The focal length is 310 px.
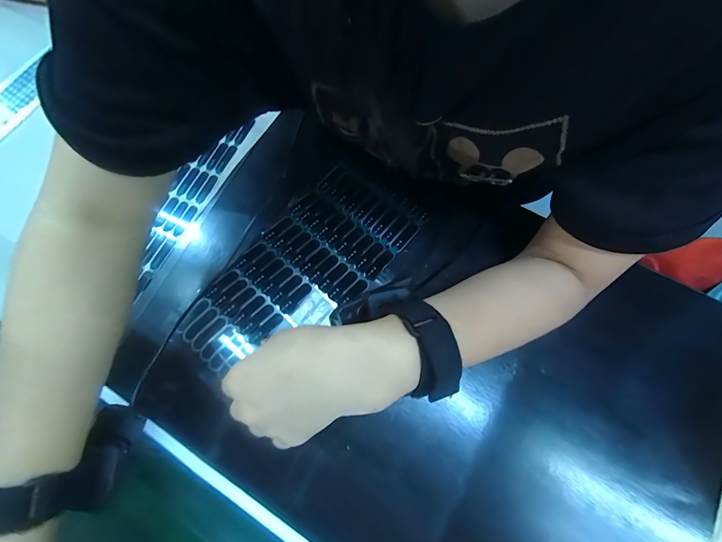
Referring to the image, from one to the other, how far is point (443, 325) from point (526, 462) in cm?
17.6

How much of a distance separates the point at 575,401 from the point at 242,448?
29.6 cm

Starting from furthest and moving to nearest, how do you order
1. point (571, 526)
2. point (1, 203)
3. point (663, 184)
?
point (1, 203), point (571, 526), point (663, 184)

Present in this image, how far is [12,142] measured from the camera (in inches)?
15.32

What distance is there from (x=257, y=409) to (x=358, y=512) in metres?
0.154

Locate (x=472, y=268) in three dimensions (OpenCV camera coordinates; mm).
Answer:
(108, -3, 304)

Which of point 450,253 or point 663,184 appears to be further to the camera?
point 450,253

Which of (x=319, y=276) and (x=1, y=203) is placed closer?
(x=319, y=276)

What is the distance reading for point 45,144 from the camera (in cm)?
42.5

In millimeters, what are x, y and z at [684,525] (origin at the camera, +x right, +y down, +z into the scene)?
(251, 197, 246)

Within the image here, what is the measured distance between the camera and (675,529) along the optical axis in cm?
24.5

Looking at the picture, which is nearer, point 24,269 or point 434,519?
point 24,269

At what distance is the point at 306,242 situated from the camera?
1.066 ft

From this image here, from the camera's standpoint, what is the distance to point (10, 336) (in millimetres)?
180

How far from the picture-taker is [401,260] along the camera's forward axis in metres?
0.316

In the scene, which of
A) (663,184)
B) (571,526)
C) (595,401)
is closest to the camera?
(663,184)

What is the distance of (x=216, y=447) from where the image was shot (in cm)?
27.6

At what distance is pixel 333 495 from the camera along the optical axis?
26.5 centimetres

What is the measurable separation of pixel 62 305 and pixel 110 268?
34mm

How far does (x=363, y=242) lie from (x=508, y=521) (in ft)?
0.876

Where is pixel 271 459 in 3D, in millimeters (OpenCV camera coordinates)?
(-79, 164, 274)

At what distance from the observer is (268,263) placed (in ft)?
1.055

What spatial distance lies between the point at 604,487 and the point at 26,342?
0.425m
